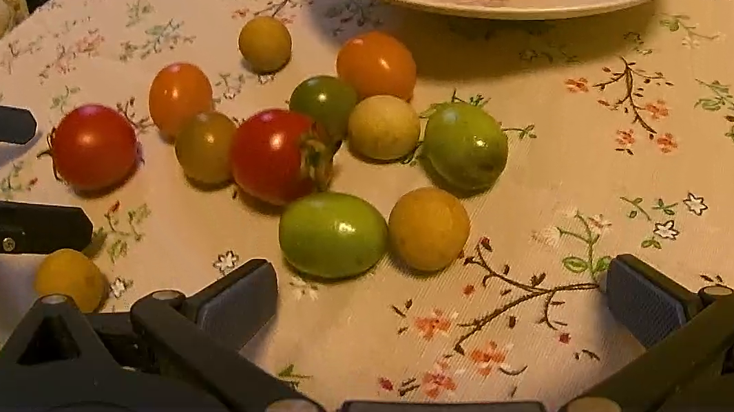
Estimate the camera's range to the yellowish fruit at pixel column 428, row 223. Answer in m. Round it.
0.15
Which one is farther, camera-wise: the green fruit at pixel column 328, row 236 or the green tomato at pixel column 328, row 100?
green tomato
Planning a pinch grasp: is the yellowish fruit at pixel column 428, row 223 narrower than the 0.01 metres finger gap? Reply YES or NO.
NO.
